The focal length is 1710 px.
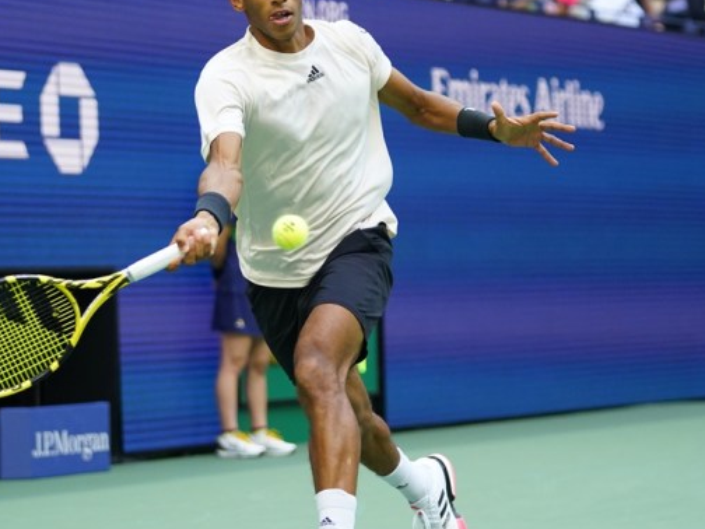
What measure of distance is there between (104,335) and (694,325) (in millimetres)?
5971

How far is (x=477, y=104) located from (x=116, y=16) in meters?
3.43

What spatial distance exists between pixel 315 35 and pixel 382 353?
7.14 metres

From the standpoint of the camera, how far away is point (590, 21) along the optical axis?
1419 cm

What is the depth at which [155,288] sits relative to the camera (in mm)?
11262

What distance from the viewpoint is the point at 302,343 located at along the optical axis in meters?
5.19

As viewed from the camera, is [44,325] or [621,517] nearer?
[44,325]

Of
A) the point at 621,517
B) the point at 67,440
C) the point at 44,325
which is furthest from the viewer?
the point at 67,440

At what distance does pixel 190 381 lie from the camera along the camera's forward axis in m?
11.4

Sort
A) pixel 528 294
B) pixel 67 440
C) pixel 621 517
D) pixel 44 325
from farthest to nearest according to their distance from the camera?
pixel 528 294 → pixel 67 440 → pixel 621 517 → pixel 44 325

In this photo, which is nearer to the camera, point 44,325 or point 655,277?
point 44,325

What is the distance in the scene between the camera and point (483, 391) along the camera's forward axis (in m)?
13.4

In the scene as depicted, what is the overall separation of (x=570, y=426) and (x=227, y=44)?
13.0 feet

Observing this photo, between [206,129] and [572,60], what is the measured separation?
9.16 m

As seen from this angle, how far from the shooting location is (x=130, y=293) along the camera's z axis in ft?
36.5

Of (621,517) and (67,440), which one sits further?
(67,440)

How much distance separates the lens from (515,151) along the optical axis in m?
13.5

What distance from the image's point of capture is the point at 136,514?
8.33m

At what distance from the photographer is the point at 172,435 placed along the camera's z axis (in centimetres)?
1130

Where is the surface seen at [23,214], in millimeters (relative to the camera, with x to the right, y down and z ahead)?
(-1999, -301, 10399)

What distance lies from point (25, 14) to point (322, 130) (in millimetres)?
5342

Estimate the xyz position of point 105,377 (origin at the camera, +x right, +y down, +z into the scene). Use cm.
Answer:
(-160, 73, 1112)

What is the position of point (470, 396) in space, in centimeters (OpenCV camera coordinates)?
(92, 103, 1332)
